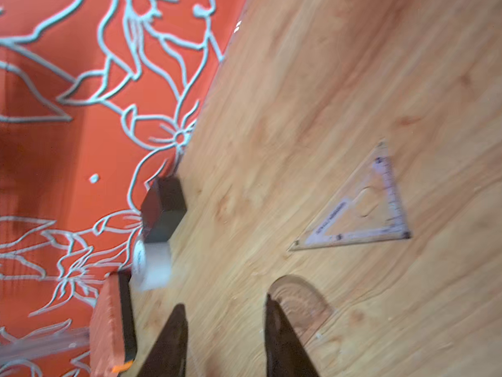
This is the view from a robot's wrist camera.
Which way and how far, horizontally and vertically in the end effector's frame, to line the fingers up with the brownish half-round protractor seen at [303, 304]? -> Right: 0.070 m; down: 0.141 m.
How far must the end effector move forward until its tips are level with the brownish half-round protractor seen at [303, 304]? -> 0.114 m.
